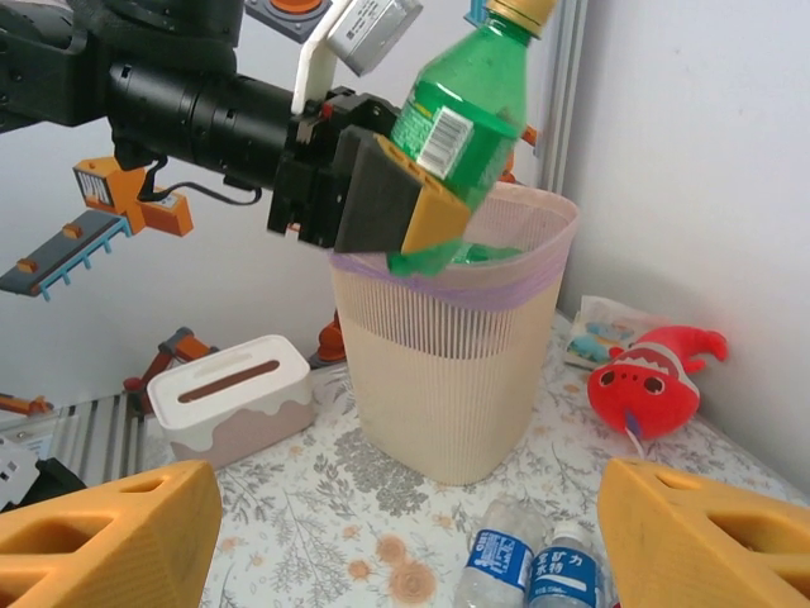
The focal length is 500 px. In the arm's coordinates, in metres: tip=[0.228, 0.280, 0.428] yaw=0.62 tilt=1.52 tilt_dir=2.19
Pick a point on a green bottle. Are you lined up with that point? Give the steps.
Green bottle: at (460, 126)
Spot straight below the gripper: below the picture
Offset right in the picture ≈ 0.027 m
Offset up in the picture ≈ 0.192 m
Picture right, in the arm's axes = (cos(yaw), sin(yaw)) = (cos(0.62), sin(0.62)) = (0.814, 0.581)
Picture up, in the arm's axes = (-sin(yaw), cos(yaw)) = (-0.581, 0.814)
Move = offset right · picture right + offset up · picture up = 0.027 · (0.814, 0.581) + 0.192 · (-0.581, 0.814) = (-0.090, 0.172) m
New position = tip + move = (0.228, 0.280) + (-0.090, 0.172) = (0.138, 0.452) m
Length of the move = √((-0.090)² + 0.172²) = 0.194 m
Lined up (within 0.02 m)? 0.194 ≥ 0.02, so no
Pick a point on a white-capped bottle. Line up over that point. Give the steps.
White-capped bottle: at (566, 570)
Spot straight below the gripper: below the picture
Offset right in the picture ≈ 0.139 m
Offset up in the picture ≈ 0.201 m
Picture right, in the arm's axes = (cos(yaw), sin(yaw)) = (cos(0.62), sin(0.62)) = (0.814, 0.581)
Picture up, in the arm's axes = (-sin(yaw), cos(yaw)) = (-0.581, 0.814)
Move = offset right · picture right + offset up · picture up = 0.139 · (0.814, 0.581) + 0.201 · (-0.581, 0.814) = (-0.004, 0.244) m
New position = tip + move = (0.228, 0.280) + (-0.004, 0.244) = (0.224, 0.524) m
Length of the move = √((-0.004)² + 0.244²) = 0.244 m
Lined up to begin with (within 0.02 m)? 0.244 ≥ 0.02, so no
